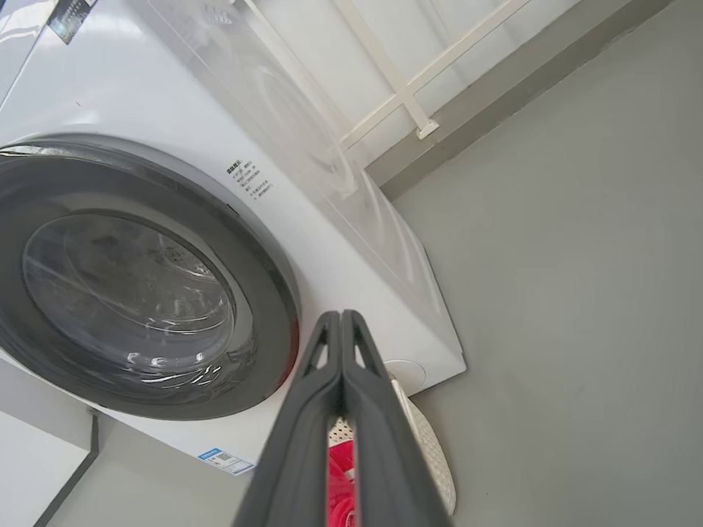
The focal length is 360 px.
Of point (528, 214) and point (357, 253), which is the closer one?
point (357, 253)

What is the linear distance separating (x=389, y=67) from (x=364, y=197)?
741 millimetres

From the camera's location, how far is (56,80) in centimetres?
34.4

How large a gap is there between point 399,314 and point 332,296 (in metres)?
0.105

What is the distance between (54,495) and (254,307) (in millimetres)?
1949

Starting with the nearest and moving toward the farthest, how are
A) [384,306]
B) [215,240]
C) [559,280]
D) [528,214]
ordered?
1. [215,240]
2. [384,306]
3. [559,280]
4. [528,214]

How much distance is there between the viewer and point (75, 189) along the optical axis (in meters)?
0.375

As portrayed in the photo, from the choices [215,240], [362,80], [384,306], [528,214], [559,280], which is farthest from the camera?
[362,80]

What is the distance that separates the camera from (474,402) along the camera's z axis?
586 mm

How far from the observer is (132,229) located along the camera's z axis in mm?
460

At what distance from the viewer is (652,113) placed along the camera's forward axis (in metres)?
0.794

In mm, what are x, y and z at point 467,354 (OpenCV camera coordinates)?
(211, 169, 662)

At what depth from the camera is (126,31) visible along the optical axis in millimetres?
328

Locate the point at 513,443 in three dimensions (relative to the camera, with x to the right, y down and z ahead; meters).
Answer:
(0.231, 0.257, 0.503)

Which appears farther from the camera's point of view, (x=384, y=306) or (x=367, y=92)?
(x=367, y=92)

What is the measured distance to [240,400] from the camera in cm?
57.2

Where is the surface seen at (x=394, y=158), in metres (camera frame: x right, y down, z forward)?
(0.153, -0.386, 1.378)

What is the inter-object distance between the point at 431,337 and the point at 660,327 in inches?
11.92

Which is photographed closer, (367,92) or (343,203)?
(343,203)

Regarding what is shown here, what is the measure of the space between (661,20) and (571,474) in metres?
1.198

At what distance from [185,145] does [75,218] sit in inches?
7.16

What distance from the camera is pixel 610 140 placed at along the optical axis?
0.819 m

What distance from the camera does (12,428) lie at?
1399 millimetres
